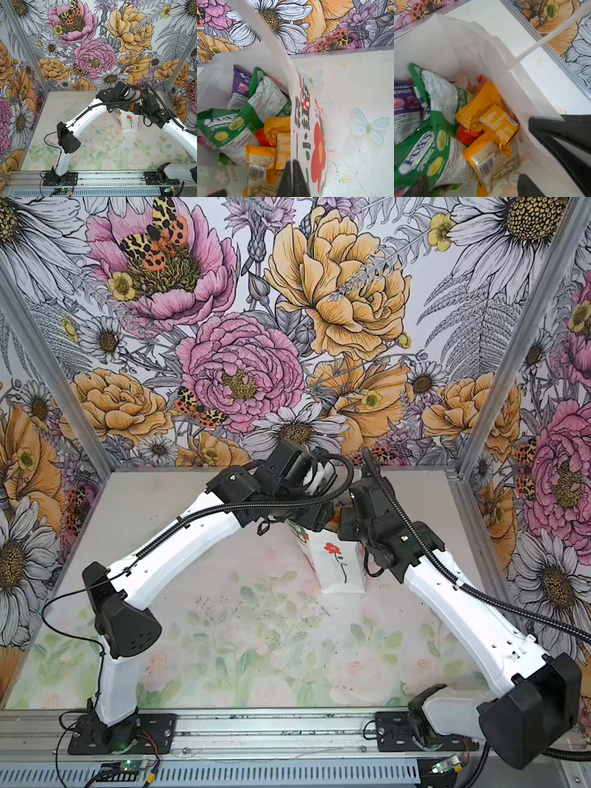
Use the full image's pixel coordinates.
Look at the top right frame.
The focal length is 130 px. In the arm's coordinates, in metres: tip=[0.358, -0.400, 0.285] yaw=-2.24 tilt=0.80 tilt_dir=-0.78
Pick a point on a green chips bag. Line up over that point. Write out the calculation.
Green chips bag: pixel (442, 95)
Where the gripper would land: (466, 173)
Gap right in the image ≈ -0.030 m
Gap up in the image ≈ 0.082 m
Image right, in the arm's axes = (cos(yaw), sin(yaw)) = (cos(-2.24), sin(-2.24)) = (-0.620, -0.784)
Image up, in the arm's axes = (-sin(yaw), cos(yaw)) = (0.784, -0.620)
Move = gap right × image right + gap up × image up = -0.030 × (-0.620, -0.784) + 0.082 × (0.784, -0.620) = (0.083, -0.027) m
Goal = tip + move = (0.358, -0.400) + (0.083, -0.027) = (0.441, -0.427) m
Length of the move = √(0.083² + (-0.027)²) = 0.087 m
Lined up before the move (within 0.02 m)? 0.087 ≥ 0.02, so no
